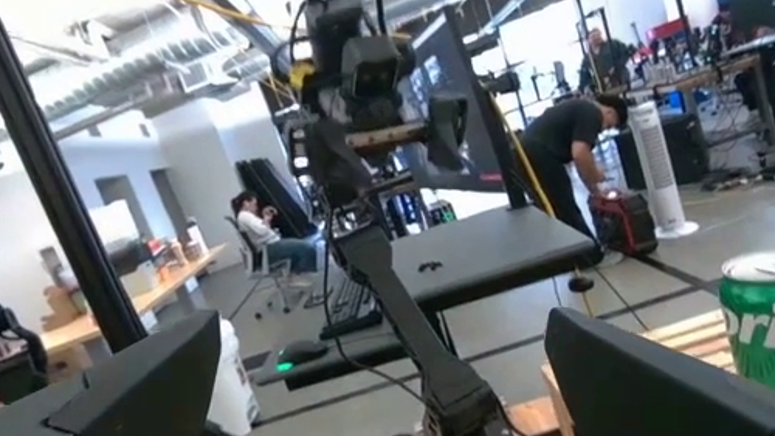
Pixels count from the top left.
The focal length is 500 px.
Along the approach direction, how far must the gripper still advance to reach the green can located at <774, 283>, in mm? About 220mm, forward only.
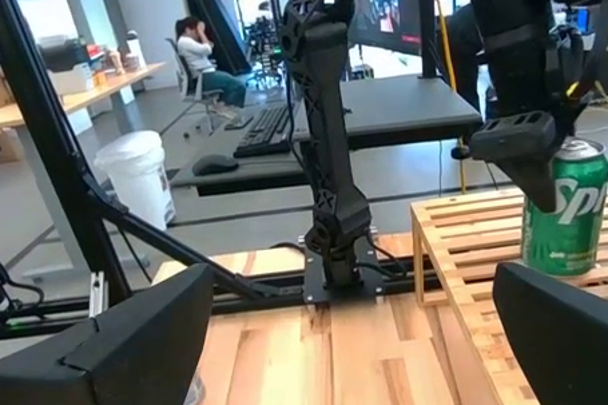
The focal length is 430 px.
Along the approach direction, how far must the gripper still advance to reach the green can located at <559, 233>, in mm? About 256mm, forward only.
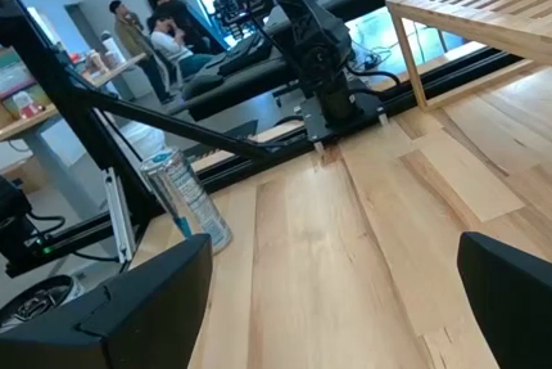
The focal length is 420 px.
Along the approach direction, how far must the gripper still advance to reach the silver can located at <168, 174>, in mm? About 337mm, forward only.
